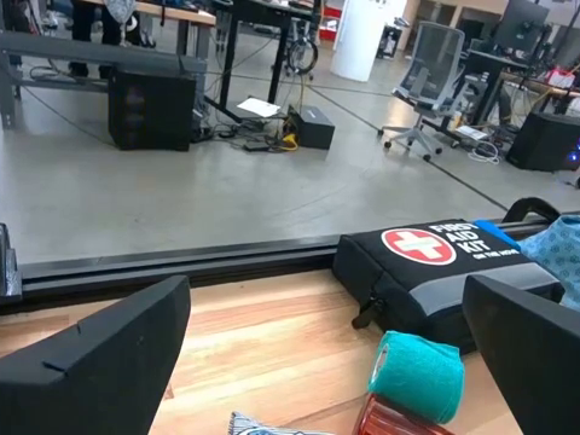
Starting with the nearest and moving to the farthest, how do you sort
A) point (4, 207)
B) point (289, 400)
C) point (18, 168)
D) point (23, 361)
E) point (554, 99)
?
point (23, 361) → point (289, 400) → point (4, 207) → point (18, 168) → point (554, 99)

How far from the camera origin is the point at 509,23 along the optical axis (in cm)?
364.3

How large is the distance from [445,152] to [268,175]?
2.209 metres

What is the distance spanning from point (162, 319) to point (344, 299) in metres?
0.289

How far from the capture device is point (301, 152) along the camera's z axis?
3.177 meters

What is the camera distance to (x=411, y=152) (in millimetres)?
3771

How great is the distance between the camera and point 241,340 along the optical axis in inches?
11.69

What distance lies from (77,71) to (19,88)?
1.761ft

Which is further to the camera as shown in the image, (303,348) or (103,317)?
(303,348)

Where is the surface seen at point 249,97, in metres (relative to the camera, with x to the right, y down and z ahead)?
(-0.407, -1.212, 3.961)

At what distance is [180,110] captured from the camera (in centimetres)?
263.8

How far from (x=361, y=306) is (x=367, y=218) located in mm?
2142

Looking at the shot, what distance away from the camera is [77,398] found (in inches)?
2.38

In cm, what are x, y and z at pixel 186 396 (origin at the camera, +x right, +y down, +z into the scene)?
(-6.6, 11.5, 24.9)

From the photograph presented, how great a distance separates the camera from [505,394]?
0.291 ft

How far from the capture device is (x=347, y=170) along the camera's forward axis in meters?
3.048

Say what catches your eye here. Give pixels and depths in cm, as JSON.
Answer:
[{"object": "green tub", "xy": [418, 375], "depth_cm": 24.9}]

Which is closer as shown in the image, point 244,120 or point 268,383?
point 268,383
